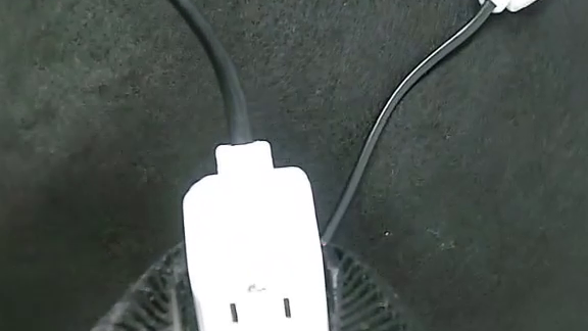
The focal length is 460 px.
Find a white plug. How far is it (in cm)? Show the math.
Position in the image: (254, 256)
Edge pixels: (189, 273), (322, 258)
Size in the image = sqrt((322 - 189)^2 + (273 - 258)^2) = 134 px
Real size ≈ 3.1 cm
Depth = focal length * real size / size in the image = 460 * 3.1 / 134 = 10.6 cm
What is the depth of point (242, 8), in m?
0.18
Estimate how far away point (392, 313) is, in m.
0.10
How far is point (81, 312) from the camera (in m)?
0.17
